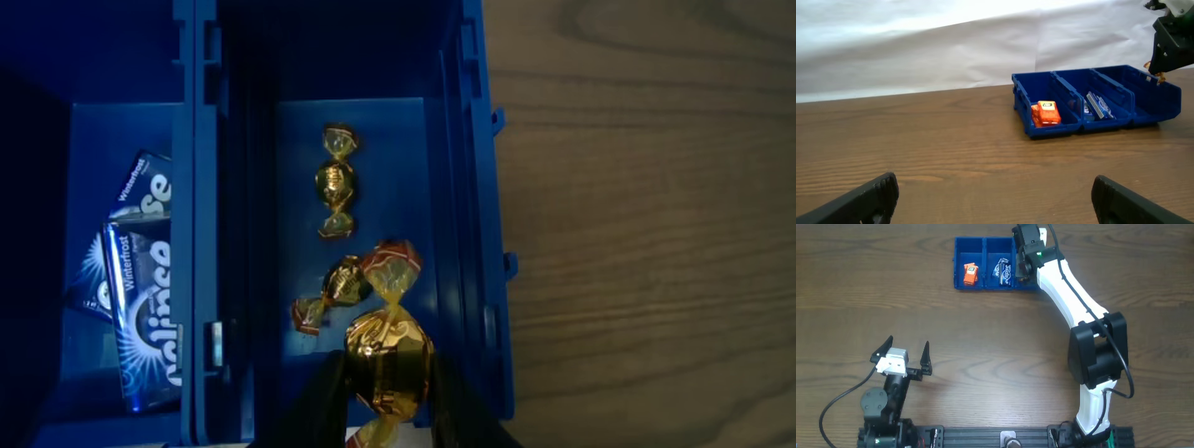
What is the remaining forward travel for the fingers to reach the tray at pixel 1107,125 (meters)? Close to 0.277 meters.
